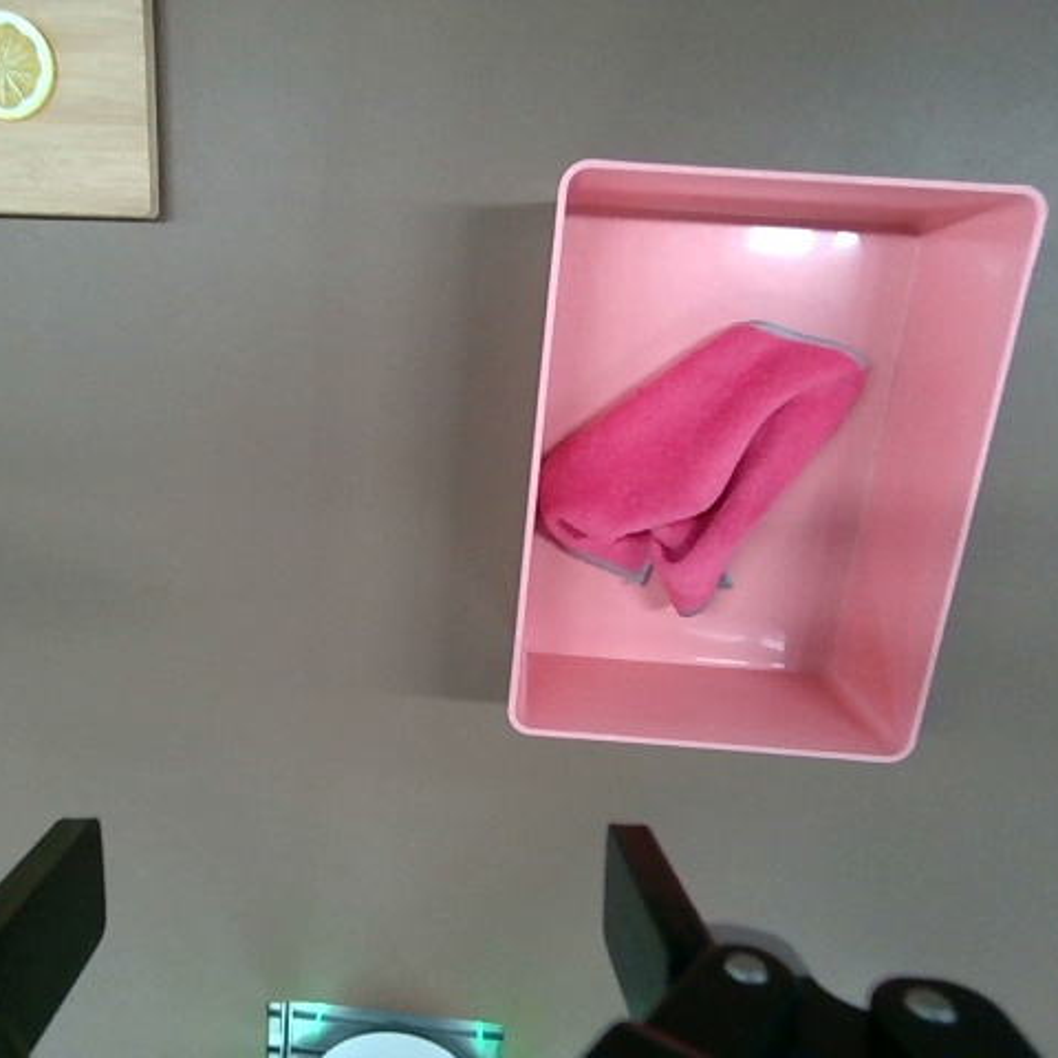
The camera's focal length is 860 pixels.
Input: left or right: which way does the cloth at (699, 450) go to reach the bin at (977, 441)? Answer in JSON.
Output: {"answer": "right"}
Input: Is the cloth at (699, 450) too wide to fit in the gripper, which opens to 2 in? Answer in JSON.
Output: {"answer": true}
